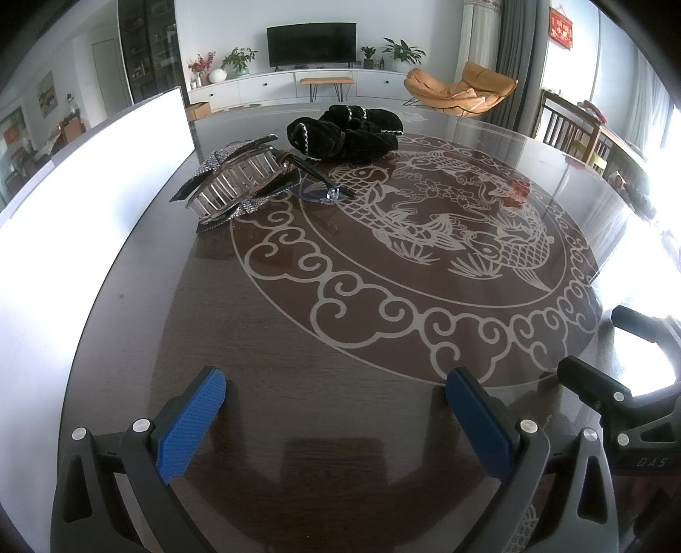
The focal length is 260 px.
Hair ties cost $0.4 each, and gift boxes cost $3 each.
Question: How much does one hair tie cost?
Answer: One hair tie costs $0.4.

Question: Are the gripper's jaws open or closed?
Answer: Open

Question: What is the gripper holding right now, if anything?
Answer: Nothing, it's empty

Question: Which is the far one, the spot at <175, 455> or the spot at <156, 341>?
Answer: The spot at <156, 341>.

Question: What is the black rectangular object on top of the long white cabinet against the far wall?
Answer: Television

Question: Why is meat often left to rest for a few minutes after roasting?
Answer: Resting helps the meat keep its juices when it is cut.

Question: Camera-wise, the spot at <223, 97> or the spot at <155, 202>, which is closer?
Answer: The spot at <155, 202>.

